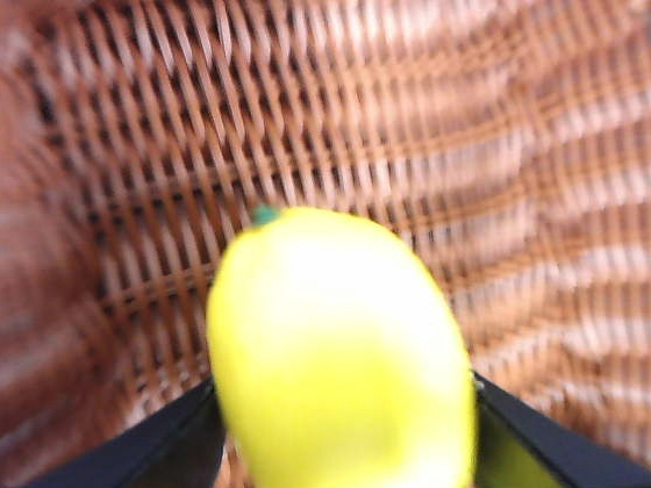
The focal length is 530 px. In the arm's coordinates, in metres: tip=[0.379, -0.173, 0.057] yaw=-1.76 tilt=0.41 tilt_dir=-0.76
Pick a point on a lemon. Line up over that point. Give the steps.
Lemon: at (342, 373)
Spot straight below the gripper: (348, 406)
Offset right in the picture ≈ -0.008 m
Offset up in the picture ≈ 0.014 m
Picture right, in the arm's axes = (cos(yaw), sin(yaw)) = (cos(-1.76), sin(-1.76)) = (-0.188, -0.982)
Picture up, in the arm's axes = (-sin(yaw), cos(yaw)) = (0.982, -0.188)
Move = offset right × picture right + offset up × picture up = -0.008 × (-0.188, -0.982) + 0.014 × (0.982, -0.188) = (0.015, 0.005) m
New position = tip + move = (0.379, -0.173) + (0.015, 0.005) = (0.394, -0.168) m
Length of the move = √(0.015² + 0.005²) = 0.016 m
Lined up before moving (within 0.02 m)? 0.016 < 0.02, so yes
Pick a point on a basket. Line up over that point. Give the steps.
Basket: at (546, 174)
Spot straight below the gripper: (348, 406)
Offset right in the picture ≈ 0.069 m
Offset up in the picture ≈ 0.061 m
Picture right, in the arm's axes = (cos(yaw), sin(yaw)) = (cos(-1.76), sin(-1.76)) = (-0.188, -0.982)
Picture up, in the arm's axes = (-sin(yaw), cos(yaw)) = (0.982, -0.188)
Move = offset right × picture right + offset up × picture up = 0.069 × (-0.188, -0.982) + 0.061 × (0.982, -0.188) = (0.047, -0.079) m
New position = tip + move = (0.379, -0.173) + (0.047, -0.079) = (0.426, -0.252) m
Length of the move = √(0.047² + (-0.079)²) = 0.092 m
Lined up before moving (within 0.02 m)? 0.092 ≥ 0.02, so no
